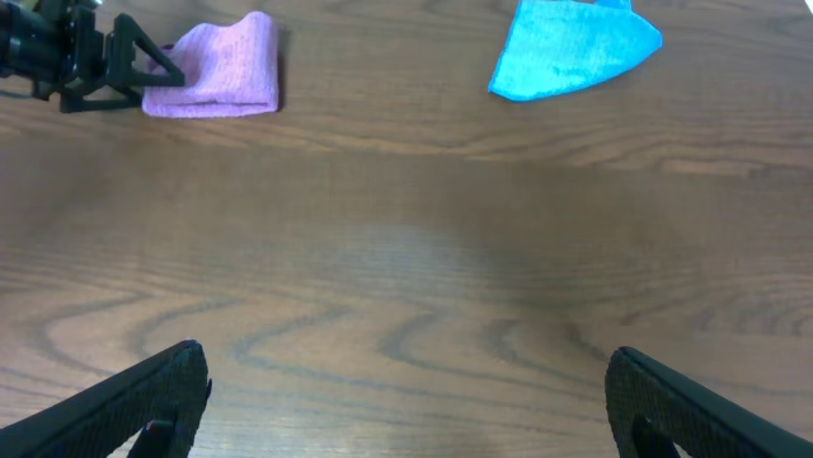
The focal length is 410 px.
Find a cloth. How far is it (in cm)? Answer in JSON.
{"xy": [577, 42], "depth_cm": 51.3}
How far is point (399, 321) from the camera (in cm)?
38.9
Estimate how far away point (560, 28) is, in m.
0.530
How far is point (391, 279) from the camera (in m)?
0.405
